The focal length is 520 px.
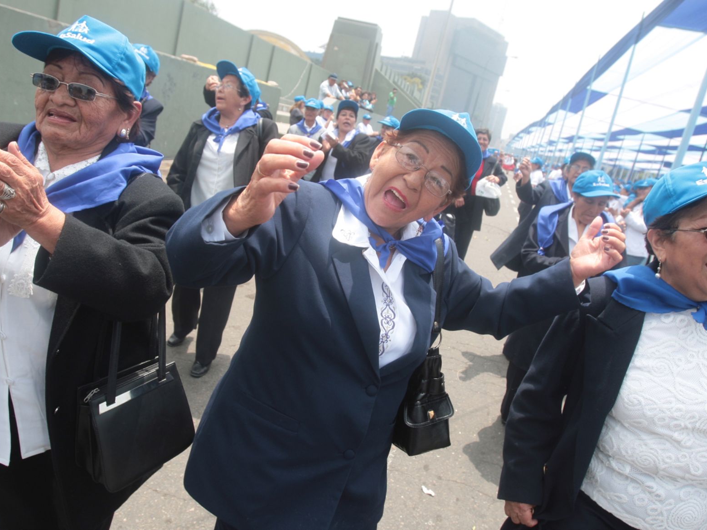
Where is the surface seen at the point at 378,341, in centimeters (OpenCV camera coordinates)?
(7, 23, 155)

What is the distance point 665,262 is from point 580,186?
2.13 m

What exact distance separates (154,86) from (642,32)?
430 inches

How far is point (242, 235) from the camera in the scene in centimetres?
139

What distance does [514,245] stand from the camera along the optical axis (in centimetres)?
435

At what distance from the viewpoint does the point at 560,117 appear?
33.8 metres

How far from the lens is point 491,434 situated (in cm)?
407

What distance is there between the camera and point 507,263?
437 centimetres

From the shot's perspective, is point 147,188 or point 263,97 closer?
point 147,188

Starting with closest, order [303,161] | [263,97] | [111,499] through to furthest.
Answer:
[303,161], [111,499], [263,97]

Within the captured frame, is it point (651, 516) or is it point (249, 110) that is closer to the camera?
point (651, 516)

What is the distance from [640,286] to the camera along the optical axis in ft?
6.34

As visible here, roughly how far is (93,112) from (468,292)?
147cm

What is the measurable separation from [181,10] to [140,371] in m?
13.6

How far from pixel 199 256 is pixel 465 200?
16.3 feet

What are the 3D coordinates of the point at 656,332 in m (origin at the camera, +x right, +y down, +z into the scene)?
(1.11, 0.25, 1.88)

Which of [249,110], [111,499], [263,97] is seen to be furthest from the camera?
[263,97]

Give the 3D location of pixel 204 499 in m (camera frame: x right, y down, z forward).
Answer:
(-0.48, 0.75, 1.68)

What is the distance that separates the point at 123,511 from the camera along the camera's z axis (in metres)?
2.69

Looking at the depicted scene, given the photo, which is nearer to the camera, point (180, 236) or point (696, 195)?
point (180, 236)

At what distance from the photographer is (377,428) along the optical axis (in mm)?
1732

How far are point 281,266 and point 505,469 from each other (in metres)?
1.30

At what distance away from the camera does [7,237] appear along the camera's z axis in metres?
1.54
